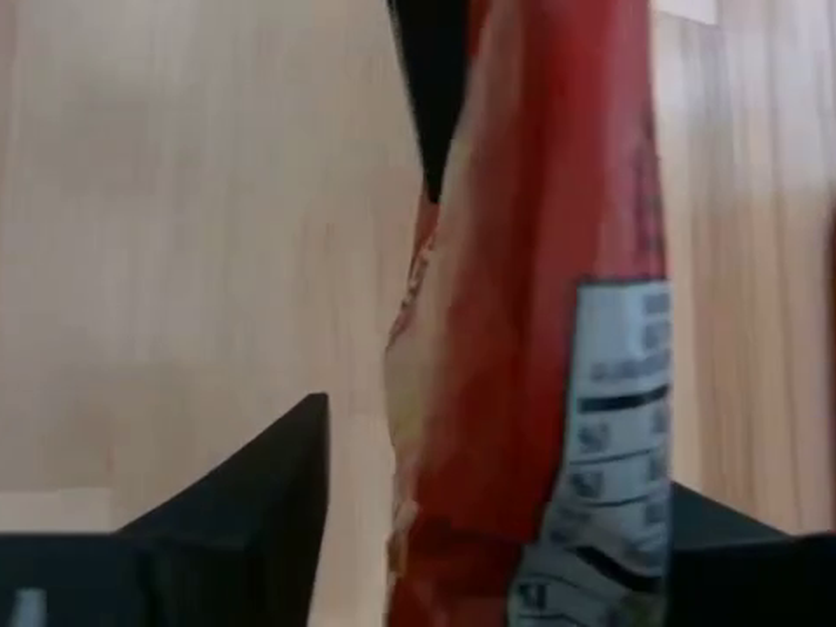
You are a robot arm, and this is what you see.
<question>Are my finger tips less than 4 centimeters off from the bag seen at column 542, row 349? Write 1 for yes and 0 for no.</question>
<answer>0</answer>
